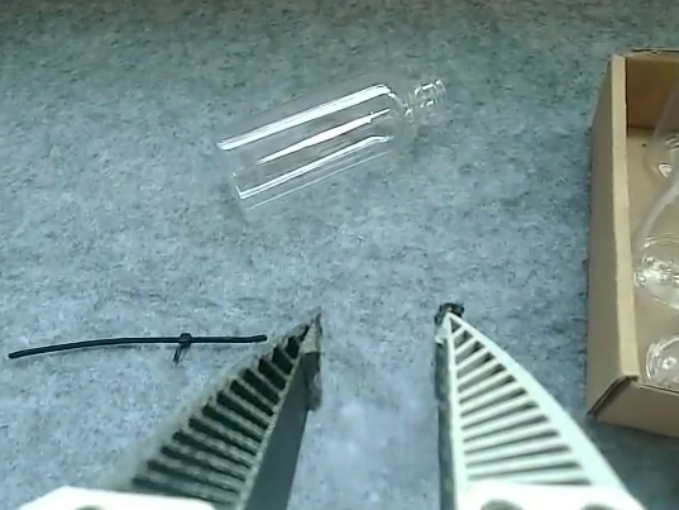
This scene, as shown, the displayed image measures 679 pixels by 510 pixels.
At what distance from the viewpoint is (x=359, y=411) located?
0.215m

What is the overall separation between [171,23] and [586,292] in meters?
0.287

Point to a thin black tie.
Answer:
(138,342)

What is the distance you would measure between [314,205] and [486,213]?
0.259 feet

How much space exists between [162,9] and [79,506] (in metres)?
0.355

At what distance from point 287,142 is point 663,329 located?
0.188m

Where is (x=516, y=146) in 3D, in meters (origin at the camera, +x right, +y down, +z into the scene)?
(0.086, -0.053, 0.277)

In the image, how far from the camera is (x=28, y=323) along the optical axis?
25.0cm

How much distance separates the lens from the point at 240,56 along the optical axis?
0.333 m

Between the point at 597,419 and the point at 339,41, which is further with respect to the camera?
the point at 339,41

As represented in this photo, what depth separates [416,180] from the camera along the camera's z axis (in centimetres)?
27.1

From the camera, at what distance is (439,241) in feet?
0.825

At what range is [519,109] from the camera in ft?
0.949

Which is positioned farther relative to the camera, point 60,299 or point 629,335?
point 60,299

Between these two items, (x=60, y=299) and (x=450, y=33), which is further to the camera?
(x=450, y=33)

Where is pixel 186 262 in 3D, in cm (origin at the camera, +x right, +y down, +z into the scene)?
(-6.9, 0.3, 25.8)

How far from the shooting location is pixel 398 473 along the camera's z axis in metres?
0.202

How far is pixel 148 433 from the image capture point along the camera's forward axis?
0.218 meters
